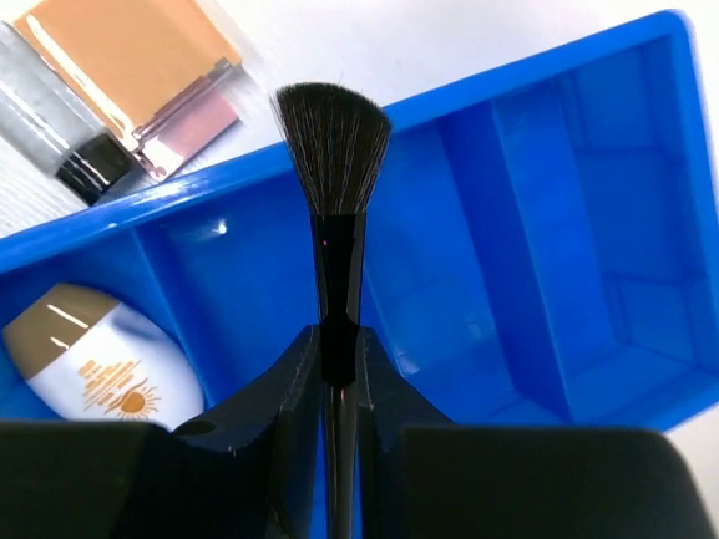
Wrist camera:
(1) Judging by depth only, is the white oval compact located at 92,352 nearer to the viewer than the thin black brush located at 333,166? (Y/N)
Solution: N
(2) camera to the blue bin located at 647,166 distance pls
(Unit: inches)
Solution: 10.3 inches
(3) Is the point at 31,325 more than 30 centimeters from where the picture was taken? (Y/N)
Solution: N
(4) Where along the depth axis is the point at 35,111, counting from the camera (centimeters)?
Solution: 19.7 centimeters
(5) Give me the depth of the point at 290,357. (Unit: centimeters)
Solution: 11.3 centimeters
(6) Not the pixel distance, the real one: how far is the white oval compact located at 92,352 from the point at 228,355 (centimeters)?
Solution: 6.8 centimeters
